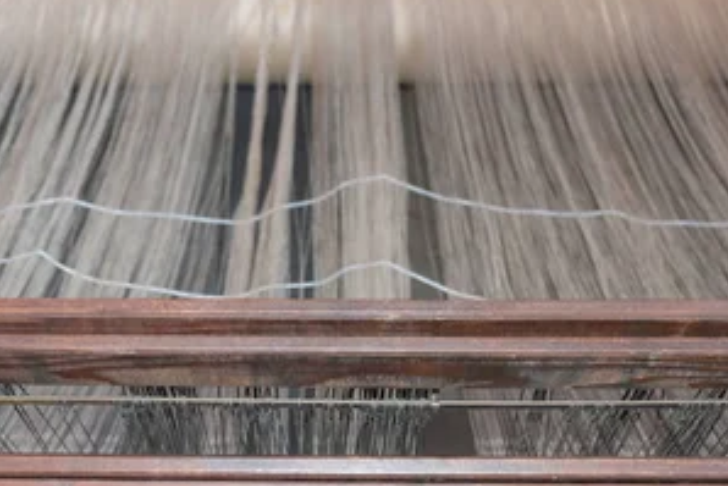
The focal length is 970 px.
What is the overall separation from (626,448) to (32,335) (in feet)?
1.87

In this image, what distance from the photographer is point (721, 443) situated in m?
0.96

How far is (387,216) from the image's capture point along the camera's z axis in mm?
1106

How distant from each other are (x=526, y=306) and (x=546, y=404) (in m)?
0.11

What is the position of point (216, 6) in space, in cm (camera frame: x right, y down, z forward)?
(-20, -32, 138)

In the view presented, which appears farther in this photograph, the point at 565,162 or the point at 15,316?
the point at 565,162

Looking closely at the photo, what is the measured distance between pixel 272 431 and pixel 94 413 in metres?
0.19

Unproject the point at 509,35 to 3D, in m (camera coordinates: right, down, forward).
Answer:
(0.20, -0.28, 1.37)

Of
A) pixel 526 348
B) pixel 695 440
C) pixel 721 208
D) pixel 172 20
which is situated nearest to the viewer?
pixel 526 348

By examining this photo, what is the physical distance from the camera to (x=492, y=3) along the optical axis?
4.55ft

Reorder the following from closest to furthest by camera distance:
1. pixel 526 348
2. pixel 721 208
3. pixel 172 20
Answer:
pixel 526 348
pixel 721 208
pixel 172 20

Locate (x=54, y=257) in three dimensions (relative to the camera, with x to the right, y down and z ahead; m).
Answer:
(-0.34, 0.02, 1.08)

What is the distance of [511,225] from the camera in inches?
44.8

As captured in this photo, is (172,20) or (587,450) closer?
(587,450)

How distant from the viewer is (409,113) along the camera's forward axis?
1.38 meters

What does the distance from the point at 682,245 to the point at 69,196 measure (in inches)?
28.0

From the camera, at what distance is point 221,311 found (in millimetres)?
742

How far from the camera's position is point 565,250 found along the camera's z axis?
3.64ft

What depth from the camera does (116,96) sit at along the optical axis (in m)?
1.32

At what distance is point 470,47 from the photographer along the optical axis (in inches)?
53.4

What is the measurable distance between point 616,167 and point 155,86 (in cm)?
62

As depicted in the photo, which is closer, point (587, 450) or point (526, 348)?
point (526, 348)

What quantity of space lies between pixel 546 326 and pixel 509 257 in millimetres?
362
